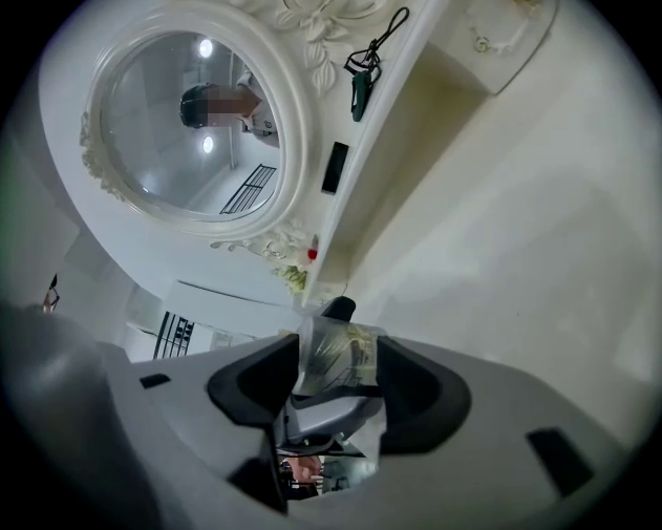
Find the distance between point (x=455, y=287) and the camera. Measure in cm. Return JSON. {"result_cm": 10.3}
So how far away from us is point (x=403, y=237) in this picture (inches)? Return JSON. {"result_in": 7.2}
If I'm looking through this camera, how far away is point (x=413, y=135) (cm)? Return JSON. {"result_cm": 15.9}
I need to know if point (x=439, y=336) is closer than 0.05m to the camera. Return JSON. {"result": false}
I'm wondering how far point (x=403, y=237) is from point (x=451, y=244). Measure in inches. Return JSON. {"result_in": 2.9}
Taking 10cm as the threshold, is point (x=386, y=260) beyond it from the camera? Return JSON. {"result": true}
